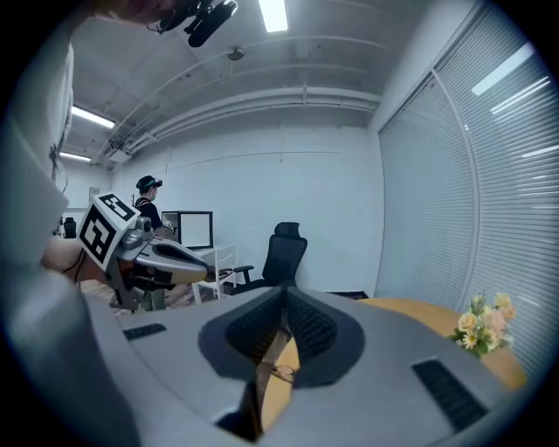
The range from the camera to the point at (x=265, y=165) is 1.867 m.
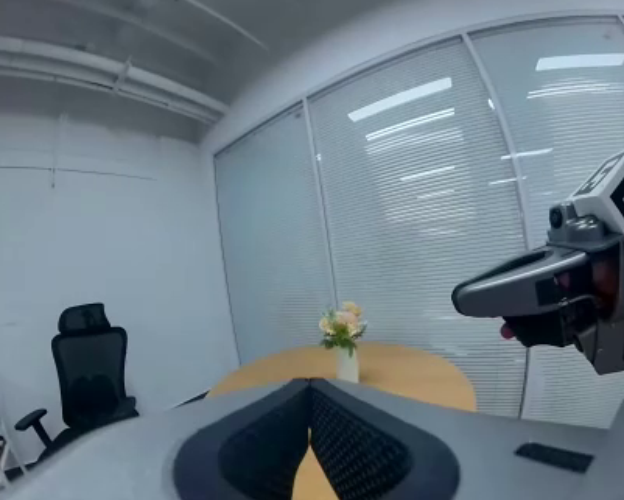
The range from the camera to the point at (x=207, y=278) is 2.195 m.
